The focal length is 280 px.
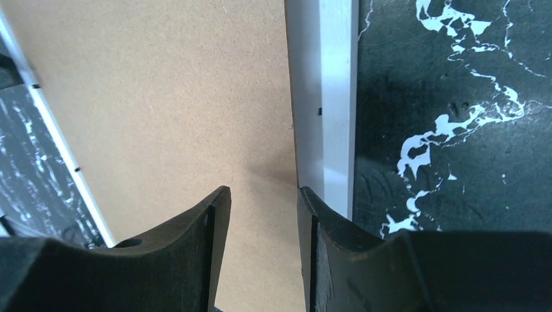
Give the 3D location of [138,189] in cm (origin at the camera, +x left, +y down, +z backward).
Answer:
(13.9, 3.1, -28.5)

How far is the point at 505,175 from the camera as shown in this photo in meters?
0.140

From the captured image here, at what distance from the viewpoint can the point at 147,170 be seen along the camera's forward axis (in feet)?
0.853

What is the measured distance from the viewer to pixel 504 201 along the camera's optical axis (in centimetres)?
14.5

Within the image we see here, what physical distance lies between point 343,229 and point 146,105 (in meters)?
0.191

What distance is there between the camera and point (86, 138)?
293 millimetres

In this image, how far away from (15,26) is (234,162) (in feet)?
0.844

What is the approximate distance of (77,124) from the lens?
11.45 inches

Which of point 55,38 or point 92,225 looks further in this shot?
point 92,225

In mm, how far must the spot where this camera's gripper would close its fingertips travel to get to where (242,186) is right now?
58

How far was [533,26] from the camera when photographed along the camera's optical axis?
0.112 metres

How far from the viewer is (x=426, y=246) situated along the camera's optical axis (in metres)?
0.033

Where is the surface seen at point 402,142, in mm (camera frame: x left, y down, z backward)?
(-70, -9, -156)

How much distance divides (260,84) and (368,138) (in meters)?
0.070

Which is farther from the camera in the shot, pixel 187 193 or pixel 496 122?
pixel 187 193

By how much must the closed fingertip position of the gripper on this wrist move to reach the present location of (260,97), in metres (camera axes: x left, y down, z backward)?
(0.001, -0.054, -0.017)

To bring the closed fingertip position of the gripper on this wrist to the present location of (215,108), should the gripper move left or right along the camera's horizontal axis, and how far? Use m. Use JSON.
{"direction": "left", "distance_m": 0.032}

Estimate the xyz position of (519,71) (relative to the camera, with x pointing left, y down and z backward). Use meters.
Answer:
(-0.104, -0.038, -0.119)

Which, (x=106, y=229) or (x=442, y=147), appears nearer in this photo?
(x=442, y=147)

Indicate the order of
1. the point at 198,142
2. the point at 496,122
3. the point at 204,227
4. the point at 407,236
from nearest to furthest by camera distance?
the point at 407,236
the point at 204,227
the point at 496,122
the point at 198,142

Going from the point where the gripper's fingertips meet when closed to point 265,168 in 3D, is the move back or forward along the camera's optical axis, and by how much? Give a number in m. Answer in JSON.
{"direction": "forward", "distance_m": 0.038}

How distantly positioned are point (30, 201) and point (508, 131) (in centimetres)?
69.3

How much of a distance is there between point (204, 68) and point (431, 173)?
149 millimetres

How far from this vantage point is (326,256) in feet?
0.217

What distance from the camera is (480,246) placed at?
0.108ft

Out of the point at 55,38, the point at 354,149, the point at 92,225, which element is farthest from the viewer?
the point at 92,225

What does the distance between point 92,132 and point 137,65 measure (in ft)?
0.397
